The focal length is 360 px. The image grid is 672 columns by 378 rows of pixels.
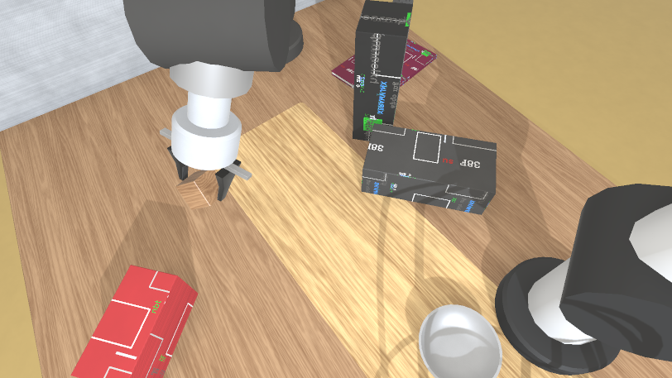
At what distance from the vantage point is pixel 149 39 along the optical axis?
0.307 metres

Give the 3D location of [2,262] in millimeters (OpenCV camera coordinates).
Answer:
(-1220, 269, 1303)

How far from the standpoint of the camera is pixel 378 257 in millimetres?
535

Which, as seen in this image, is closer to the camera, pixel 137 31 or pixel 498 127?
pixel 137 31

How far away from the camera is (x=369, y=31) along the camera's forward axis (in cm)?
47.1

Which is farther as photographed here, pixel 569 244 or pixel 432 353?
pixel 569 244

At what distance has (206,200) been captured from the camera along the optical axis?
464 mm

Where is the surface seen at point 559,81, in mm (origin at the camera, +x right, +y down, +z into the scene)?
(1050, -507, 1735)

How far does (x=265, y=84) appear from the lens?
737 millimetres

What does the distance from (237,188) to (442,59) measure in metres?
0.500

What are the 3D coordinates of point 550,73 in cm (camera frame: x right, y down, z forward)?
(103.0, -55.6, 176.6)

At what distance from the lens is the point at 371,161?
54.6cm

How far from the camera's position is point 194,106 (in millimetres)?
381

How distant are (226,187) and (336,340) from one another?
244 millimetres

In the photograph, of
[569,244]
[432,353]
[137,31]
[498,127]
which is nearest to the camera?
[137,31]

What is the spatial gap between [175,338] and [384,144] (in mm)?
398

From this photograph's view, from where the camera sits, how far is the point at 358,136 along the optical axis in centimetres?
64.7

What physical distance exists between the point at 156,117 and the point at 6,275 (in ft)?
3.643

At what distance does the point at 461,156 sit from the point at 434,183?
0.208 ft

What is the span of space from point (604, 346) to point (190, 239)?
1.843 ft

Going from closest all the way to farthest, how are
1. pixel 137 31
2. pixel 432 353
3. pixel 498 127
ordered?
pixel 137 31, pixel 432 353, pixel 498 127

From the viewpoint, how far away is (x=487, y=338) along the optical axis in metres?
0.459
